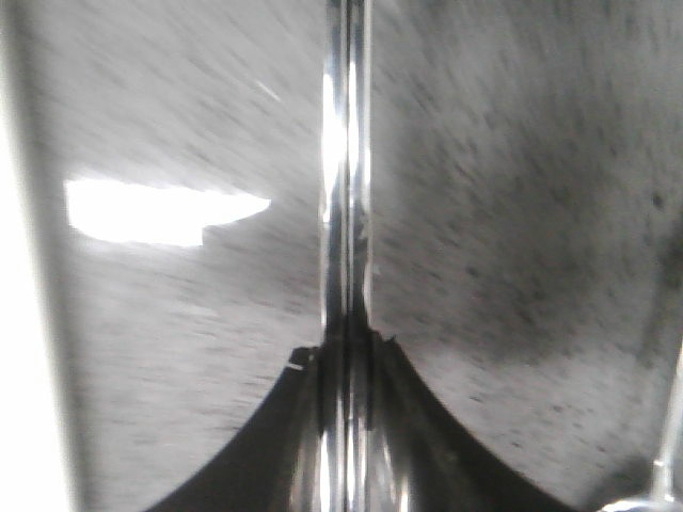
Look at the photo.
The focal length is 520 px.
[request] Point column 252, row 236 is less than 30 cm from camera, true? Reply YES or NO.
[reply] YES
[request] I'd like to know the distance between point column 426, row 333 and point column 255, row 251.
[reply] They're about 5.8 cm apart.
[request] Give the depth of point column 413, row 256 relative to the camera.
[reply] 15.6 cm.
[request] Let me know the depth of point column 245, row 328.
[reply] Roughly 16.4 cm from the viewpoint.
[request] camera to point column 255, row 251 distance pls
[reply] Approximately 15.7 cm.
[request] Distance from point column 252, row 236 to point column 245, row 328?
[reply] The distance is about 3.0 cm.
